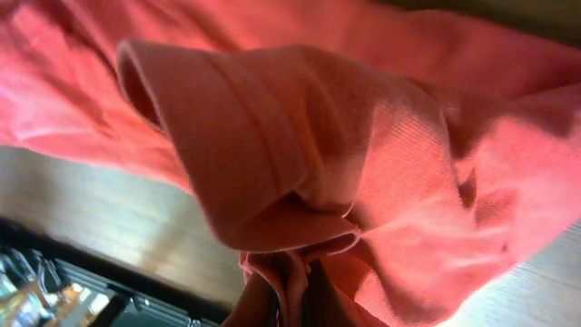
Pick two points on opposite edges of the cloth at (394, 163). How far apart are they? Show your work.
True size ≈ 33.7 cm
Edges: (88, 163), (571, 163)
Size in the image = 571 − 88 = 483 px
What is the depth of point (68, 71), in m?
0.20
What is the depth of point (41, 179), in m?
0.34
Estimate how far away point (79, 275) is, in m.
0.42
